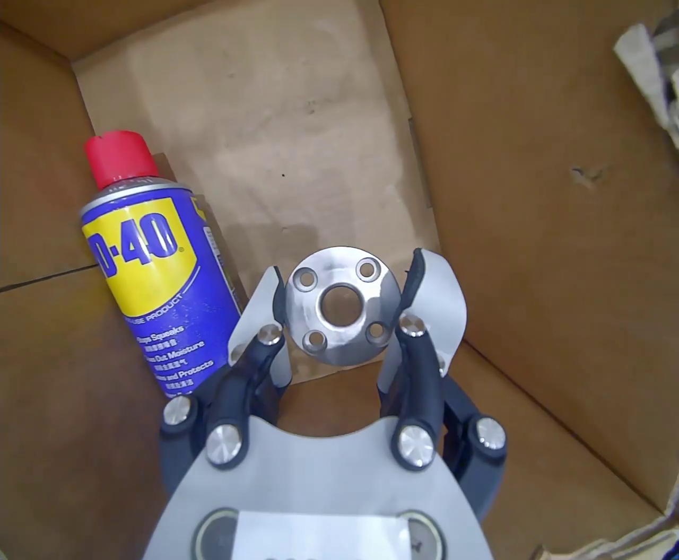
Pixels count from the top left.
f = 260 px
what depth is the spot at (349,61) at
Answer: 163 millimeters, roughly.
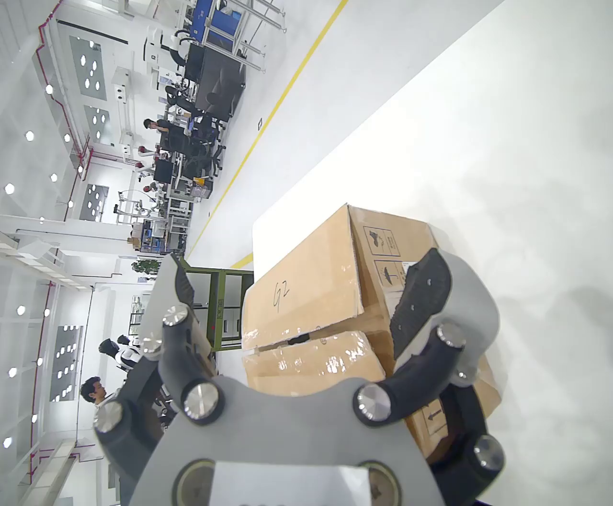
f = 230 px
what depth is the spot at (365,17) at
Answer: 1420 millimeters, roughly.
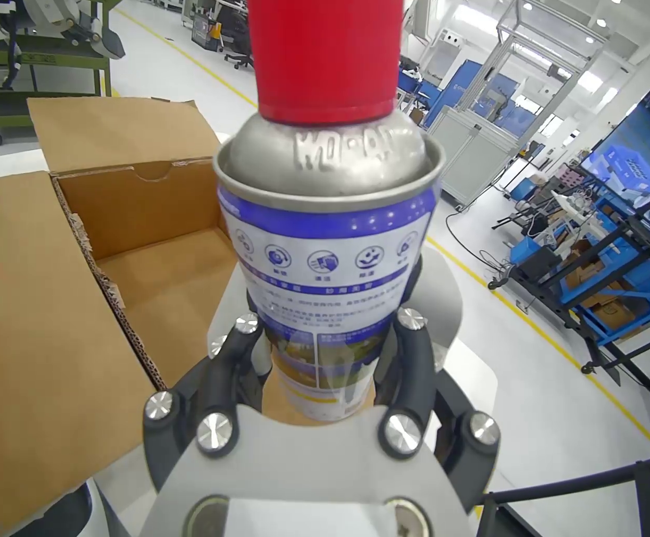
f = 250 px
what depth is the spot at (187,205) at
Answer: 396 millimeters, roughly.
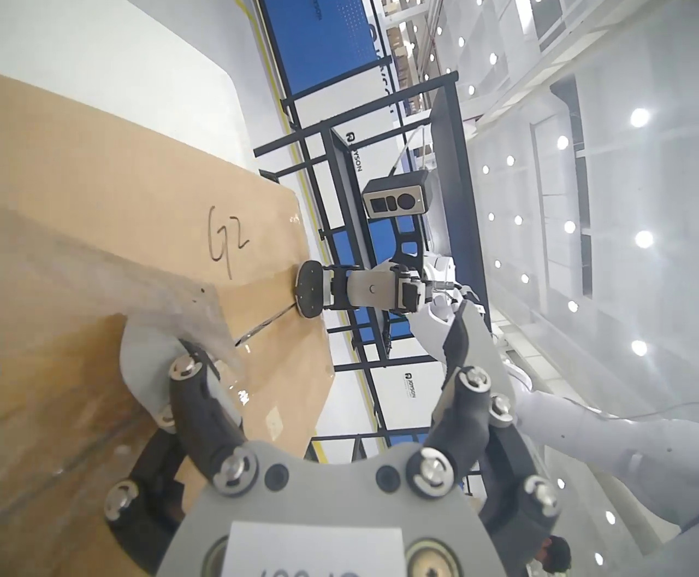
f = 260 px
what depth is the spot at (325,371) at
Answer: 301 millimeters, roughly.
